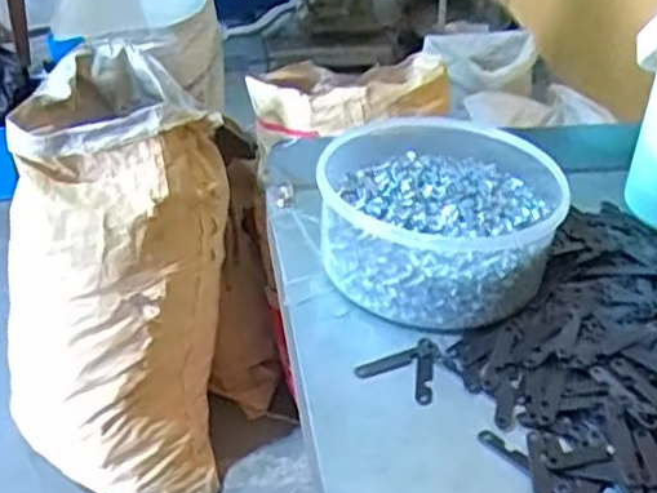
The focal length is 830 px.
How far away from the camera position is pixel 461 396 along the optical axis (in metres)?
0.448

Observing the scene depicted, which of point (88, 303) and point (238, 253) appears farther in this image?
point (238, 253)

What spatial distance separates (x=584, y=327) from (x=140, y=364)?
0.915 m

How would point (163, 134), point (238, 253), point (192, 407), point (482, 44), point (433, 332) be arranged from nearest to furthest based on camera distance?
point (433, 332)
point (163, 134)
point (192, 407)
point (238, 253)
point (482, 44)

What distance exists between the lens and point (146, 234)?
3.876 ft

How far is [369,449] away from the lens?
1.375ft

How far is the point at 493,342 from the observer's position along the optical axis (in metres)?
0.477

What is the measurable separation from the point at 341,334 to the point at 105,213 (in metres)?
0.746

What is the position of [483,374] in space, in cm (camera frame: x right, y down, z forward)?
(8.4, 7.0, 45.9)

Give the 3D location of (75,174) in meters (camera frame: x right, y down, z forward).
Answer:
(-0.370, -0.105, 1.212)

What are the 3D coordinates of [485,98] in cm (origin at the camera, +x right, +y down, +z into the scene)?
(41.7, -39.2, 220.7)

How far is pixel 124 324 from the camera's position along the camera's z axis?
123.3 centimetres

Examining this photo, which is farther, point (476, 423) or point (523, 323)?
point (523, 323)

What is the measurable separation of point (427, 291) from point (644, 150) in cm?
21.7

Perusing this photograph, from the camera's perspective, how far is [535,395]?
44.4 cm

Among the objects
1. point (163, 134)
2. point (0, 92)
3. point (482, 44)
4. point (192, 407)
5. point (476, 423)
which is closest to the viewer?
point (476, 423)

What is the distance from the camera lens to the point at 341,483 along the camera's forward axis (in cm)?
40.3

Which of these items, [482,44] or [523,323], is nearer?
[523,323]

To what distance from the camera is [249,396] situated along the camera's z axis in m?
1.608

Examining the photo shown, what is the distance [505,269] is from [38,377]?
1066 millimetres

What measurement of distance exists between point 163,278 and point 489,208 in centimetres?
79.5

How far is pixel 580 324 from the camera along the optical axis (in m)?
0.487

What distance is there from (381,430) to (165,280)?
85.0cm
